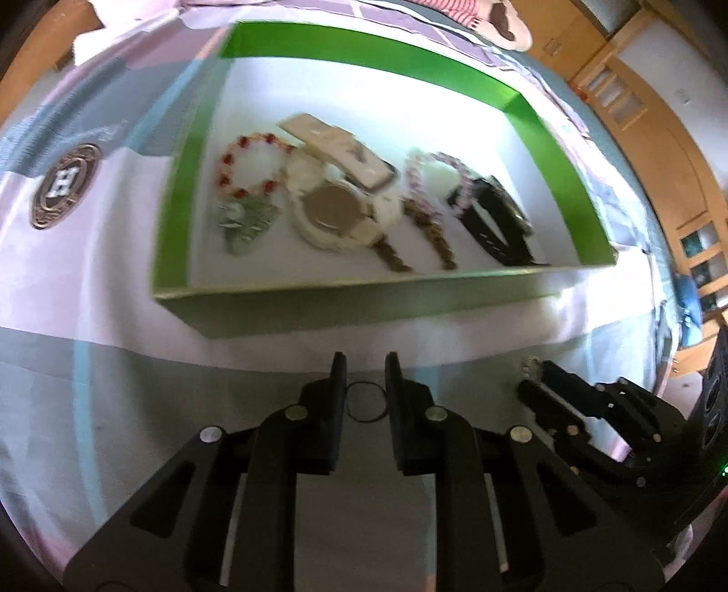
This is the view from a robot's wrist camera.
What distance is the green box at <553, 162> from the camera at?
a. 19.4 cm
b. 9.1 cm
a
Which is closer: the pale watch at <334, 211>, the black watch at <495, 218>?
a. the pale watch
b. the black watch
a
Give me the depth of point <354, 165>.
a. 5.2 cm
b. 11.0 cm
b
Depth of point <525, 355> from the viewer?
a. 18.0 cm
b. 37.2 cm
a
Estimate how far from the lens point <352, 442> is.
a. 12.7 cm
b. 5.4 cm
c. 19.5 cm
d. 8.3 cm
a
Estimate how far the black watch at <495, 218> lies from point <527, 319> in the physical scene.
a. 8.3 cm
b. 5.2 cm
a
